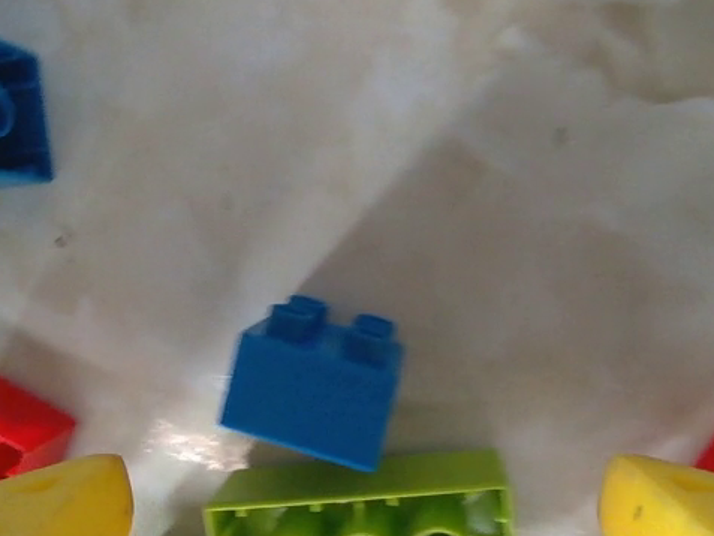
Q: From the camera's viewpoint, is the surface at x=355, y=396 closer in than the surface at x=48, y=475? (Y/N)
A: N
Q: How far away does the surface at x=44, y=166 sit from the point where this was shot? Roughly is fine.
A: 14 centimeters
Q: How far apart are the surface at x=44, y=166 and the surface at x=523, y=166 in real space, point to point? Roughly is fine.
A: 12 centimeters
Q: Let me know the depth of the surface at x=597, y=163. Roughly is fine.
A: 13 centimeters
